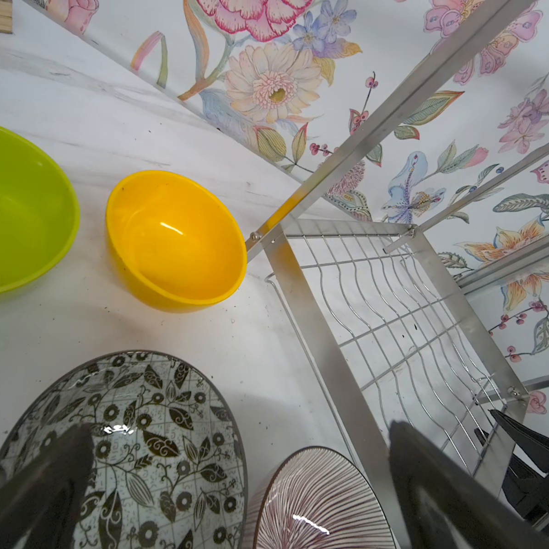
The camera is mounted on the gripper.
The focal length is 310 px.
Q1. How far past the fingertips, in the pointing direction, is the black-and-white bowl at x=148, y=428?
A1. 7.0 cm

Q2. How far do I shift left or right to line up with the black-and-white bowl at x=148, y=428?
A2. left by 5.7 cm

